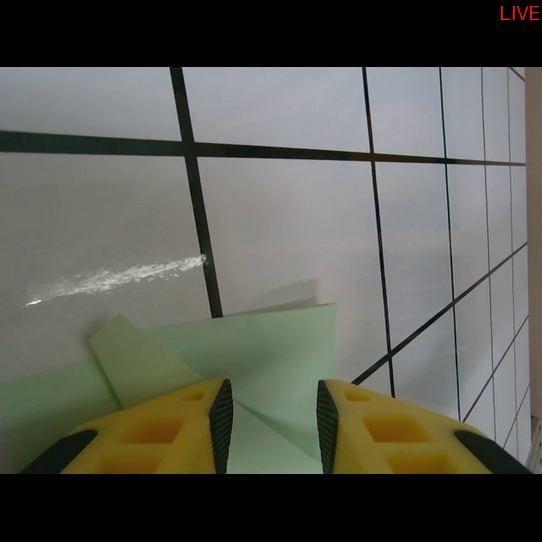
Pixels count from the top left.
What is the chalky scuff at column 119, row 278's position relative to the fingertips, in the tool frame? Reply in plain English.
Using the gripper's own axes, the move from the fingertips to the chalky scuff at column 119, row 278 is 3.7 cm left, 3.6 cm up and 0.1 cm forward.
